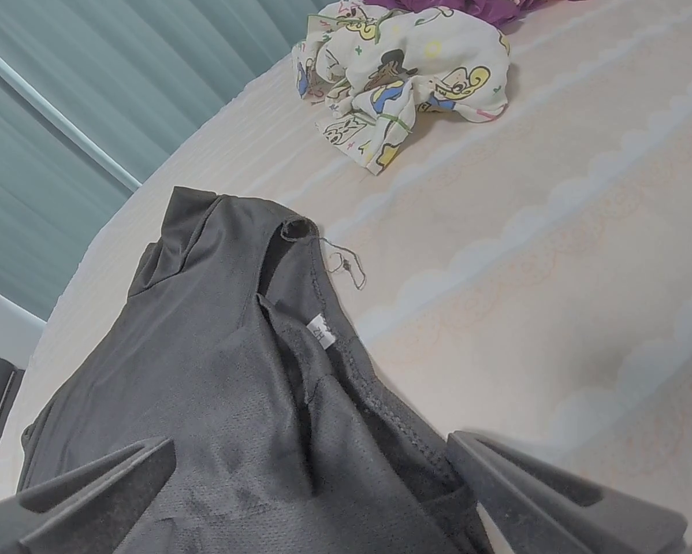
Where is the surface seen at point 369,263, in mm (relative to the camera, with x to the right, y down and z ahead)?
(13, -7, 162)

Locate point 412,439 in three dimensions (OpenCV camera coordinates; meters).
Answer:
(0.025, 0.056, 0.097)

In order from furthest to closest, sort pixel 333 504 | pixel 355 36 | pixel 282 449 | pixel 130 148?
1. pixel 130 148
2. pixel 355 36
3. pixel 282 449
4. pixel 333 504

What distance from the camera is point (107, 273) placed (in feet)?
1.682

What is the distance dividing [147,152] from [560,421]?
5.708 feet

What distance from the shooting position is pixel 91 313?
0.431m

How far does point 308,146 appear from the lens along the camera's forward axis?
0.963 ft

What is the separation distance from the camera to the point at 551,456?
76 mm

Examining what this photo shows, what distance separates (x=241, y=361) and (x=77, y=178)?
1.830 m

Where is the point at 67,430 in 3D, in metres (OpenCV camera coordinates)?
(-0.306, 0.171, 0.221)

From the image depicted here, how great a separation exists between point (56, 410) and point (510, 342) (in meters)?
0.510

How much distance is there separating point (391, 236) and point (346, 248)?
29 millimetres

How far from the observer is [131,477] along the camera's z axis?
56mm

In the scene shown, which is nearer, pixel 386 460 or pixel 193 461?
pixel 386 460

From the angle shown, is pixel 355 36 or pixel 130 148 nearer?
pixel 355 36

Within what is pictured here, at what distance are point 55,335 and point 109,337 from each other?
566mm

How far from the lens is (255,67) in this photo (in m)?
1.195

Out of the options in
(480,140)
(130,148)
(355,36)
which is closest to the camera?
(480,140)

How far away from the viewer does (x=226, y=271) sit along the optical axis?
0.713ft

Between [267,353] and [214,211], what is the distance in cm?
18.3

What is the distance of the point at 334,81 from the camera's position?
31.5cm

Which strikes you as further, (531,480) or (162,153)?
(162,153)

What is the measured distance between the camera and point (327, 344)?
0.142 m
